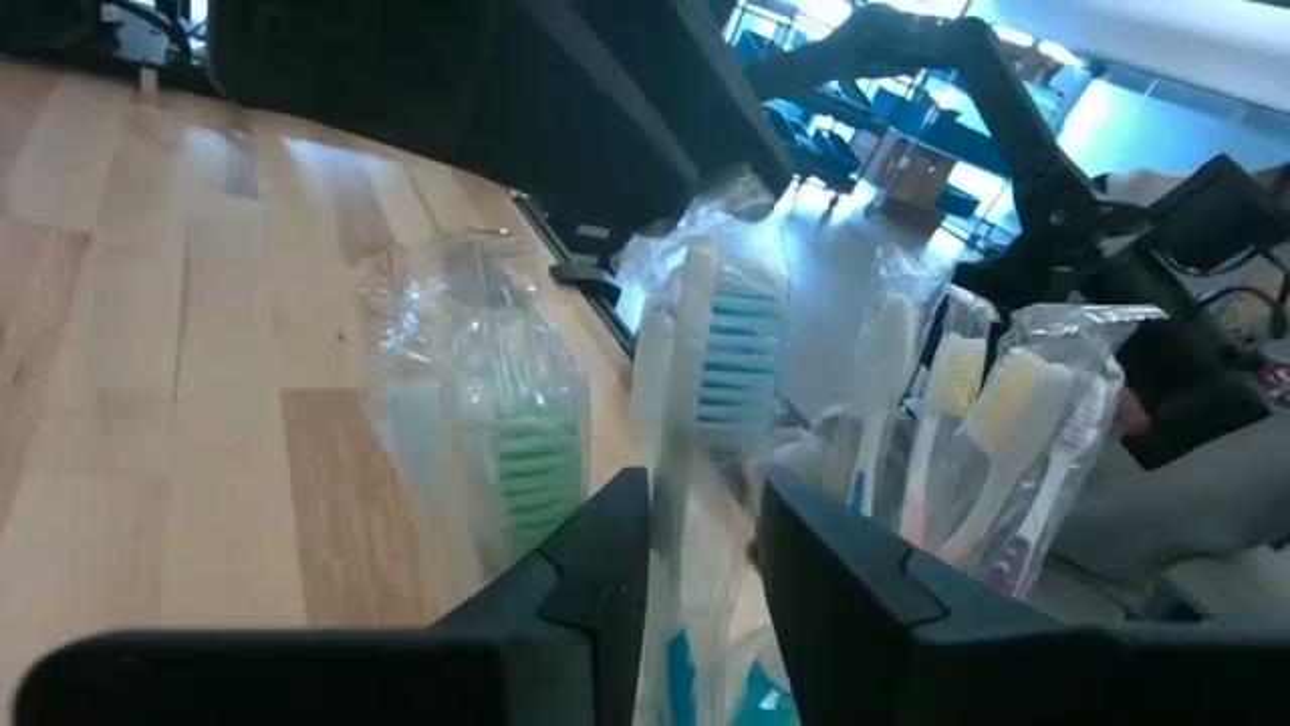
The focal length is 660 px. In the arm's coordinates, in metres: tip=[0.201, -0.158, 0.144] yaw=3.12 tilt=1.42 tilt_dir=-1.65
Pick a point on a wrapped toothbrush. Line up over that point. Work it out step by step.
Wrapped toothbrush: pixel (696, 384)
Where the gripper would land: (709, 483)
Offset right in the image ≈ -0.009 m
Offset up in the image ≈ 0.000 m
Image right, in the arm's axes = (cos(yaw), sin(yaw)) = (cos(3.12), sin(3.12)) = (-1.000, 0.022)
Image up, in the arm's axes = (-sin(yaw), cos(yaw)) = (-0.022, -1.000)
Move = offset right × image right + offset up × image up = -0.009 × (-1.000, 0.022) + 0.000 × (-0.022, -1.000) = (0.009, 0.000) m
Goal = tip + move = (0.201, -0.158) + (0.009, 0.000) = (0.210, -0.158) m
Length of the move = √(0.009² + 0.000²) = 0.009 m
Lined up before moving (within 0.02 m)? 0.009 < 0.02, so yes
